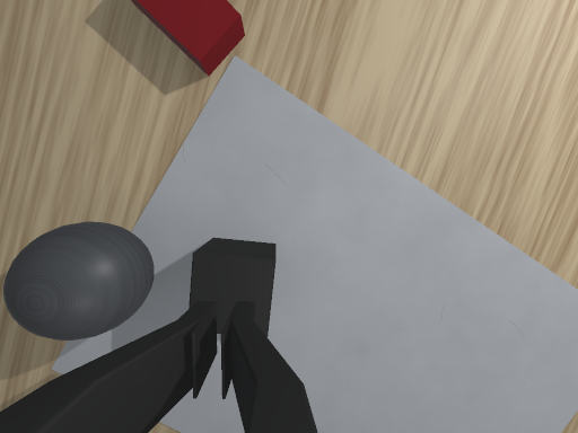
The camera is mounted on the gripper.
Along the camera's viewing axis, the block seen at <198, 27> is 146 mm out.
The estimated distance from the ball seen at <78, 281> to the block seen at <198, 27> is 155 mm.
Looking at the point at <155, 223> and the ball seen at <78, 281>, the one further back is the point at <155, 223>.
